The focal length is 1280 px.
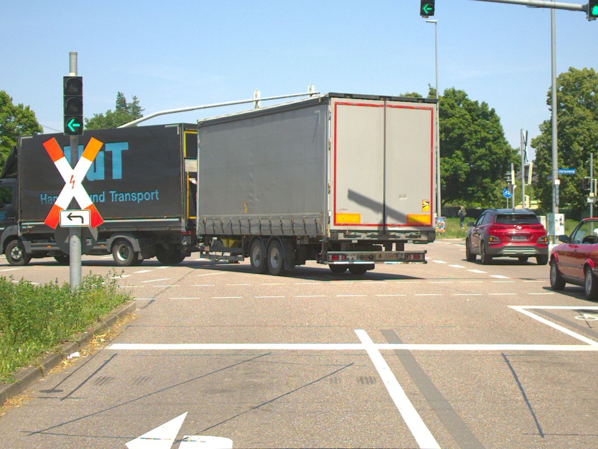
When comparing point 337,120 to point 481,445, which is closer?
point 481,445

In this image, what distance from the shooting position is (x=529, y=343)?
14.2 metres

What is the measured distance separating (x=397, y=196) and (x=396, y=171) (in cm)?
51

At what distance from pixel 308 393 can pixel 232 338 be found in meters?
4.21

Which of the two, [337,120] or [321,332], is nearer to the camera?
[321,332]

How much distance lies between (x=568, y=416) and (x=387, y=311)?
884 centimetres

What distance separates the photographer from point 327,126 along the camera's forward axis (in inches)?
1028

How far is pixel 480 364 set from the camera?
12389 mm

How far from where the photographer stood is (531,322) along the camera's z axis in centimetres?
1677

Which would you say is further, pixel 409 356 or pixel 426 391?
pixel 409 356

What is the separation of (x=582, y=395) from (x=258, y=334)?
5384 millimetres

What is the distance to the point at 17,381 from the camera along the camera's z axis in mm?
10217

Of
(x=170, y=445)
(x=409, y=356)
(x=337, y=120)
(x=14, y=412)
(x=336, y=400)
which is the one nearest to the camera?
(x=170, y=445)

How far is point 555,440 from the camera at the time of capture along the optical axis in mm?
8449

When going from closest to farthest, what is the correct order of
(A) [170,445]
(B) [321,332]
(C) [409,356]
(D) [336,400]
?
(A) [170,445] < (D) [336,400] < (C) [409,356] < (B) [321,332]

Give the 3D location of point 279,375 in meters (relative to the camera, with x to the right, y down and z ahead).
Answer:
(-0.18, 1.34, 11.52)

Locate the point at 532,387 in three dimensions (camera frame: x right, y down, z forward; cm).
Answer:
(196, 136, 1070)

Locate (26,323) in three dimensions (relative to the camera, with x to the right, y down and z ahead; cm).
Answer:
(-262, 95, 1237)

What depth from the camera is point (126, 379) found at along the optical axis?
37.1 feet

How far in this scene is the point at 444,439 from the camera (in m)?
8.41

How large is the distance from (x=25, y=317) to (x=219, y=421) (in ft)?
12.7

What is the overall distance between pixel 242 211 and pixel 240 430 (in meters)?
21.7

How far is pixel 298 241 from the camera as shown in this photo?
2776 centimetres
